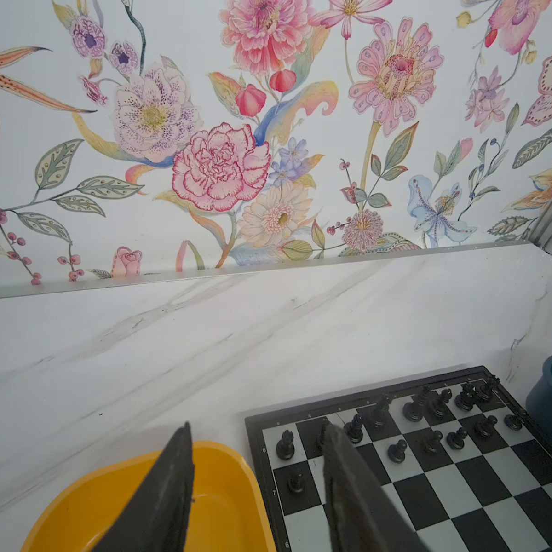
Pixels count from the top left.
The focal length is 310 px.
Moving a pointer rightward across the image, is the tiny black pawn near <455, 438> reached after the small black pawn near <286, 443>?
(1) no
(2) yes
(2)
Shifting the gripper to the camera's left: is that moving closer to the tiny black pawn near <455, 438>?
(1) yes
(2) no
(2)
